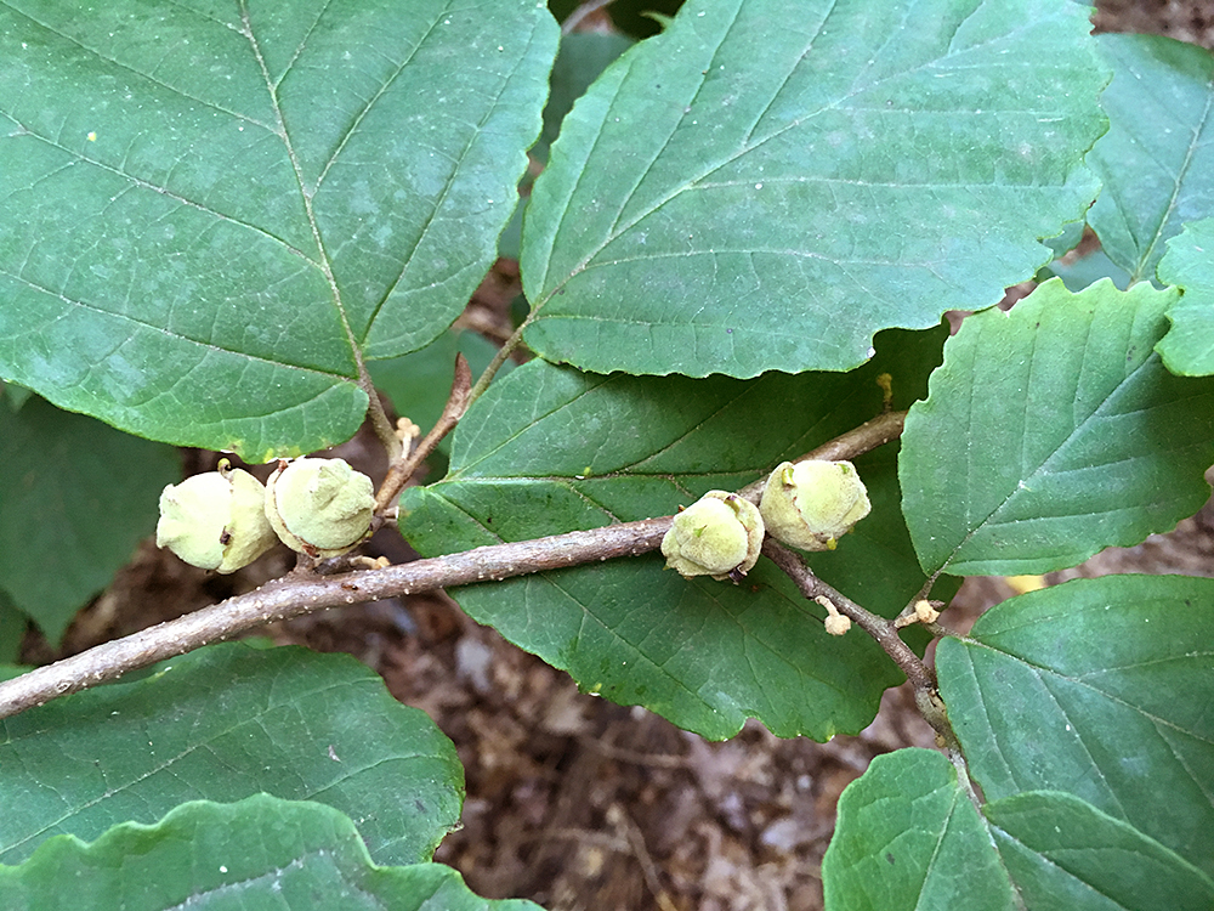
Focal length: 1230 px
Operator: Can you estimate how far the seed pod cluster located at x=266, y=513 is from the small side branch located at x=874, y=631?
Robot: 6.6 centimetres
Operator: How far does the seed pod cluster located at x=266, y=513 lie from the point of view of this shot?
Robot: 13.1 centimetres
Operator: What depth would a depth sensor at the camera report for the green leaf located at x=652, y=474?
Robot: 14.3 centimetres
